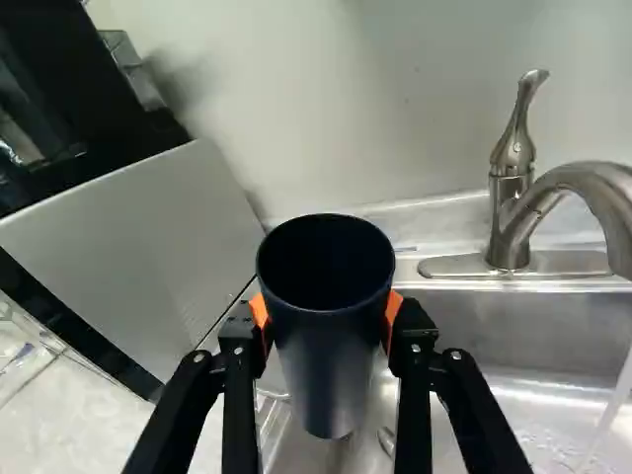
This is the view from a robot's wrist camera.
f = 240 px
Is the dark navy cup at pixel (326, 380) farther from the camera than the pale wall at pixel (296, 99), or is it the other way around? the pale wall
how far is the dark navy cup at pixel (326, 380) from the pale wall at pixel (296, 99) in real life 47 centimetres
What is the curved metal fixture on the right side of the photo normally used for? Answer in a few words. Dispensing water
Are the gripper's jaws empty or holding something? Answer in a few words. Holding something
What's the depth to pixel (272, 99)? 46 centimetres
Need depth of the point at pixel (149, 258) from the camera. 36 centimetres
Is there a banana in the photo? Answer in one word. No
